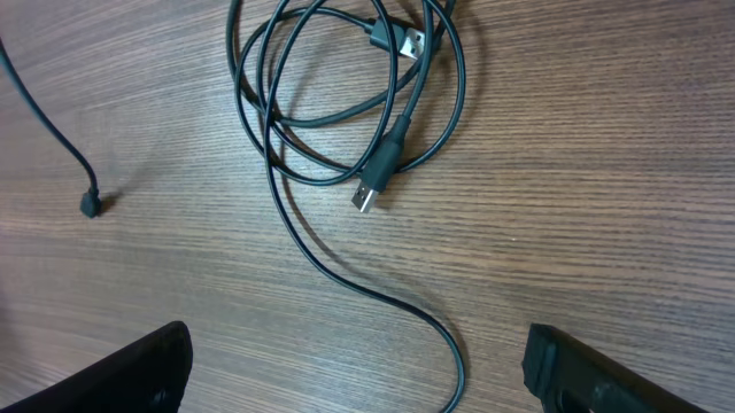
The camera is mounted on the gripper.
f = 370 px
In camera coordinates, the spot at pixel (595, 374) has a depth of 2.7 inches.
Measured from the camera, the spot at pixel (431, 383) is 7.4 inches away.
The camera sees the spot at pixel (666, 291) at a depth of 5.7 inches.
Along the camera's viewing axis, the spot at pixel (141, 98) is 10.2 inches out.
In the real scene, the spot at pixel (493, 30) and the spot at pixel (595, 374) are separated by 5.8 inches, point to point.
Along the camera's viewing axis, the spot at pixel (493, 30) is 6.5 inches out.
